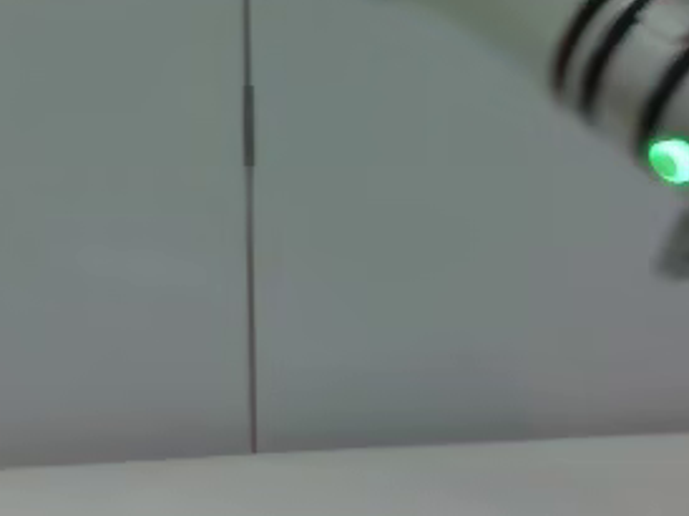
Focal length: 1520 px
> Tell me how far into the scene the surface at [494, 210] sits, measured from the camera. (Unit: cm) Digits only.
84.9
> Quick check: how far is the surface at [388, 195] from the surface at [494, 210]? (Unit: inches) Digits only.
2.4
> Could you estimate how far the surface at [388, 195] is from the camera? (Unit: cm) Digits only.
83.3
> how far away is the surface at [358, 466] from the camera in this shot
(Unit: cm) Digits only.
82.1
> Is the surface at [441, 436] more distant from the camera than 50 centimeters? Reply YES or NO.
YES
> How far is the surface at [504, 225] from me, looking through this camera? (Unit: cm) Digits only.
85.2
